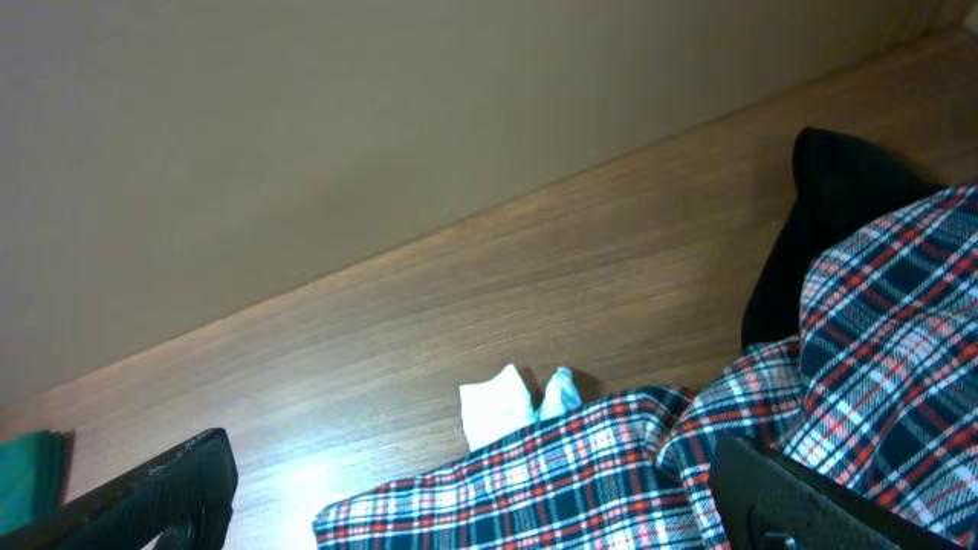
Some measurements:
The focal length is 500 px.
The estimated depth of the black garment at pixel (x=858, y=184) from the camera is 399mm.
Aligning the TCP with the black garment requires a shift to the right.
